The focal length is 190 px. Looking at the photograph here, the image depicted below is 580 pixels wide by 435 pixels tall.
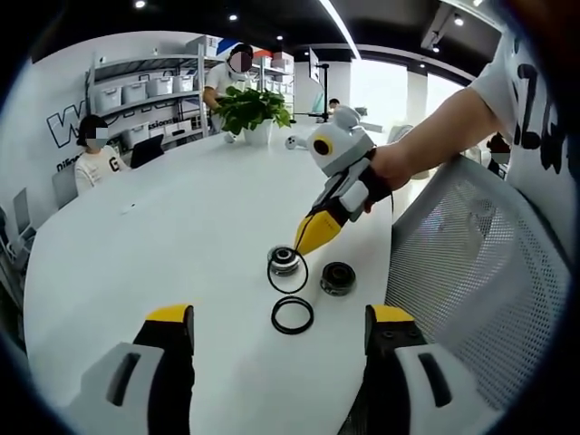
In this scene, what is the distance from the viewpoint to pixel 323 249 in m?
0.282

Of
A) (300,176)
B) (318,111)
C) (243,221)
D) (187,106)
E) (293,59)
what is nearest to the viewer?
(243,221)

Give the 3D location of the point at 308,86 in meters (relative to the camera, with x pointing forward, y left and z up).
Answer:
(4.194, -0.558, 3.560)

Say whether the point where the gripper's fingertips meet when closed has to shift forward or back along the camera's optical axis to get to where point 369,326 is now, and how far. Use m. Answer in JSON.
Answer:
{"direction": "back", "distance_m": 0.029}

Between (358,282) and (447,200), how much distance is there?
19.6cm

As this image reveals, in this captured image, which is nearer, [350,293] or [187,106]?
[350,293]

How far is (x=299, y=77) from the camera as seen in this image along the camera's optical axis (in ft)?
13.668

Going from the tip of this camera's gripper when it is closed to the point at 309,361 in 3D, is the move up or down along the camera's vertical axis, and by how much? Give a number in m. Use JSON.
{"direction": "down", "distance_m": 0.078}

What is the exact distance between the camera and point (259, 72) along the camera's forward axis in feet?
8.802

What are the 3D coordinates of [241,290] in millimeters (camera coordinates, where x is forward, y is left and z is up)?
(220, 57, -86)

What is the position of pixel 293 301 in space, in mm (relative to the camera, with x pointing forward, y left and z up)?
(208, -6, -93)

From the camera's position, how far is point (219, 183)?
0.485 metres

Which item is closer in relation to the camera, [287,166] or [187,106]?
[287,166]

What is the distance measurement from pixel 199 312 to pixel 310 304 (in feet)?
0.427

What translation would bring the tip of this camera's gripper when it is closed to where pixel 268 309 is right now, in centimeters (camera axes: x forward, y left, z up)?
(8.4, 2.5, -4.2)

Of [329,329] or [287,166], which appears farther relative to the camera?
[287,166]

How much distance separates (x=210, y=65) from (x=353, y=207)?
10.563ft

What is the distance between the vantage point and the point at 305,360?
149 mm

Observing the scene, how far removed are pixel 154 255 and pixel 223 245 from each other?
0.125 m

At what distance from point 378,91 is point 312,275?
549.4cm

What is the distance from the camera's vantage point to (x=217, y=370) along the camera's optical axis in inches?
5.29

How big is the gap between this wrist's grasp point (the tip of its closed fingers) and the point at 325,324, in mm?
94

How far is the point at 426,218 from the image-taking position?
0.266 meters

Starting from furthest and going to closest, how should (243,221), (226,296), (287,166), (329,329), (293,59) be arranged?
(293,59)
(287,166)
(243,221)
(226,296)
(329,329)

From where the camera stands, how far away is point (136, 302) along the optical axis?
183 mm

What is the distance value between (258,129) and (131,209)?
638 millimetres

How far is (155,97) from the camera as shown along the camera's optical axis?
4.455 ft
